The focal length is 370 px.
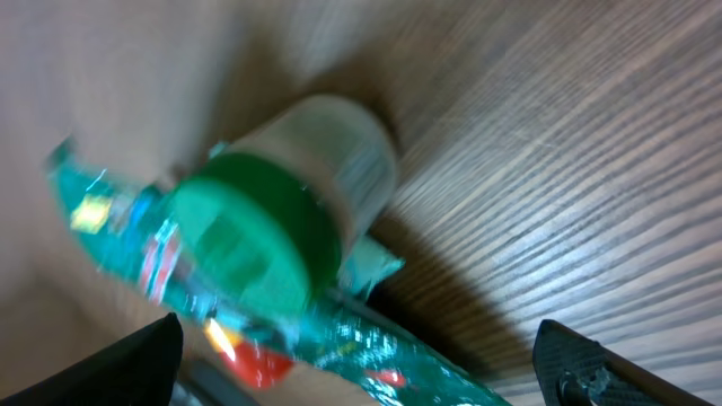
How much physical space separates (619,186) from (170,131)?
26.7cm

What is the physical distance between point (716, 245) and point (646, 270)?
24 mm

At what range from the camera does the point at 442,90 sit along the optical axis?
151 mm

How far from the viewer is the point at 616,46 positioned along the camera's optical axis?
11.6cm

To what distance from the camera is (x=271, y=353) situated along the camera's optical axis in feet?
0.945

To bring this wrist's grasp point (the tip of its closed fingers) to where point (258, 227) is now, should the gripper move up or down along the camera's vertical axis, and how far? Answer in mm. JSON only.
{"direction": "up", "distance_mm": 26}

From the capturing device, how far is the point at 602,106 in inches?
4.99

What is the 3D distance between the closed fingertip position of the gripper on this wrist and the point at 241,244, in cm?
5.7

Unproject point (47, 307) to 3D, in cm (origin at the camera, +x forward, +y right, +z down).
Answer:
(82.7, -70.7, 24.1)

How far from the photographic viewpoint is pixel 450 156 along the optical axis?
0.544ft

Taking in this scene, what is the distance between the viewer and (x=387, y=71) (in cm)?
15.7

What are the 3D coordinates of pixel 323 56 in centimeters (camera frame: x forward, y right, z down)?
(16.8, -1.6, -6.7)

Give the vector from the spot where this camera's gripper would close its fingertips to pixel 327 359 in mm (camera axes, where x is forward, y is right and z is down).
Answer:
(153, -20, 72)

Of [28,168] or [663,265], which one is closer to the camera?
[663,265]

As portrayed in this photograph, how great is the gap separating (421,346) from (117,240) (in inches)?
7.98

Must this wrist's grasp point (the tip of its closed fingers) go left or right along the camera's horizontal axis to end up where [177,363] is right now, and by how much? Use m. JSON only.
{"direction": "left", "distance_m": 0.047}

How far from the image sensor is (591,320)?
179mm

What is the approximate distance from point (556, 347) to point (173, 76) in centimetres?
24.1

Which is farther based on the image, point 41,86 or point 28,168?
point 28,168

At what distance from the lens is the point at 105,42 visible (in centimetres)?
23.8

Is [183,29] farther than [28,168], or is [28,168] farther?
[28,168]

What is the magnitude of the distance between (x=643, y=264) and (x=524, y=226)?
0.048 m

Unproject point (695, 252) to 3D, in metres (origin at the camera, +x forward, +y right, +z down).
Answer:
(0.139, 0.130, 0.019)

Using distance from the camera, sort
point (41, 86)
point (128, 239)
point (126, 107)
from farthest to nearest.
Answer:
point (41, 86) > point (126, 107) > point (128, 239)

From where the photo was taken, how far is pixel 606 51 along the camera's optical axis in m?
0.118

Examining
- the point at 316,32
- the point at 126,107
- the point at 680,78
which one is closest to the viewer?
the point at 680,78

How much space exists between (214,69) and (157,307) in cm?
43.6
